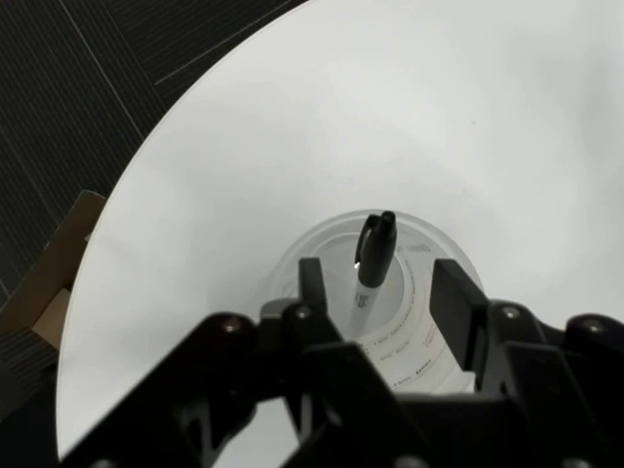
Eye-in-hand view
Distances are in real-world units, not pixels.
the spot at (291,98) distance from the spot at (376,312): 0.14m
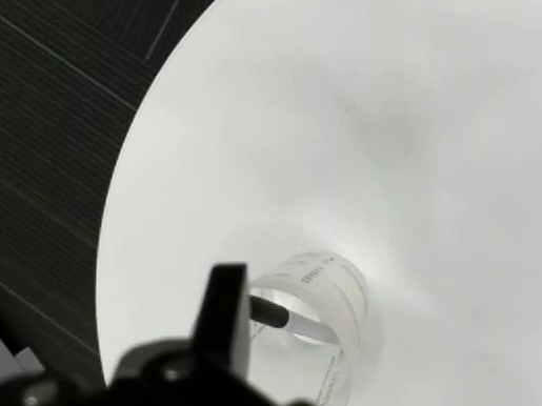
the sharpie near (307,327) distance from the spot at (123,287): 0.18m
